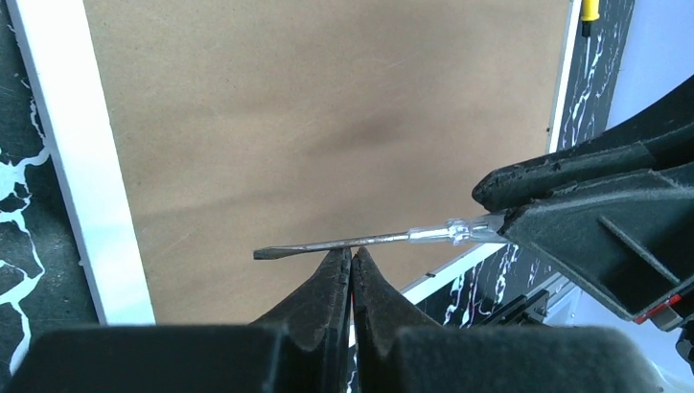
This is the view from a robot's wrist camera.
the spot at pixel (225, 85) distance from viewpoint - 0.184 metres
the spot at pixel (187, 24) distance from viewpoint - 0.166 metres
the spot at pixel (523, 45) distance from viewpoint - 0.350 metres
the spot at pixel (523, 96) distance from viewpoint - 0.375 metres
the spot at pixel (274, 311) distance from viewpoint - 0.087 metres
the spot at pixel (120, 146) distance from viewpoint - 0.162 metres
